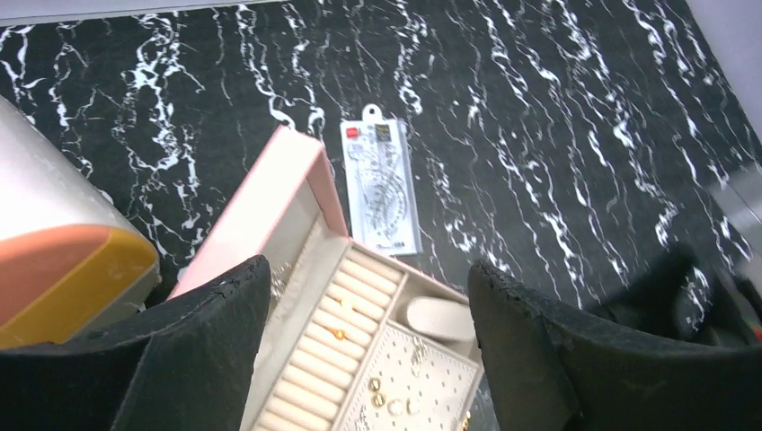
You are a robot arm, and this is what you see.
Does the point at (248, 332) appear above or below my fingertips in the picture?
below
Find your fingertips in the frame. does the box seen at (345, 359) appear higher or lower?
lower
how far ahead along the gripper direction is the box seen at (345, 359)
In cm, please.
4.6
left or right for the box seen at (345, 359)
left
